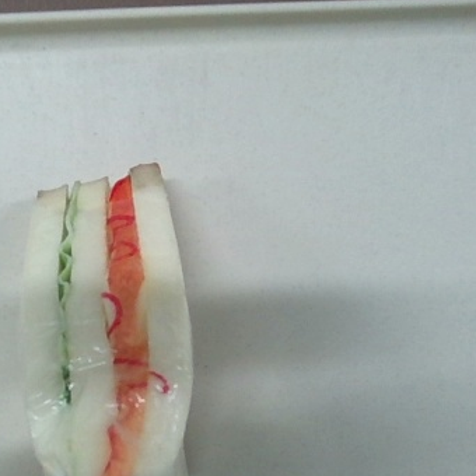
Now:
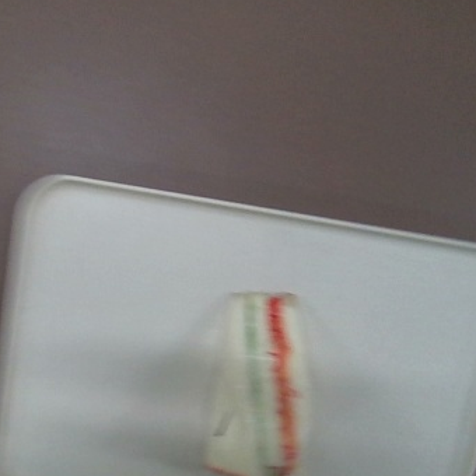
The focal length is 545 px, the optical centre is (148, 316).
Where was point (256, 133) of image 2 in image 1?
out of view
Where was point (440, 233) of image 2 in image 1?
out of view
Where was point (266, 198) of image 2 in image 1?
out of view
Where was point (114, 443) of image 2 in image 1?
out of view
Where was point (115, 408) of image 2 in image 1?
out of view
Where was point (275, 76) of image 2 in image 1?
out of view
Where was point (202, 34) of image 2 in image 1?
out of view
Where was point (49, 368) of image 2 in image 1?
out of view
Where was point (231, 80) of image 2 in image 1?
out of view
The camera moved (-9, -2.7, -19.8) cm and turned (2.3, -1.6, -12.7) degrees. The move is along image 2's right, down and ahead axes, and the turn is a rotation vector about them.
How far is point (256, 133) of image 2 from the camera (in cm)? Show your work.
Same point in image 1: out of view, so can't triangulate
Depth ≈ 39.7 cm
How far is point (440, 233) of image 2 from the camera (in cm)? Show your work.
Same point in image 1: out of view, so can't triangulate
Depth ≈ 40.4 cm
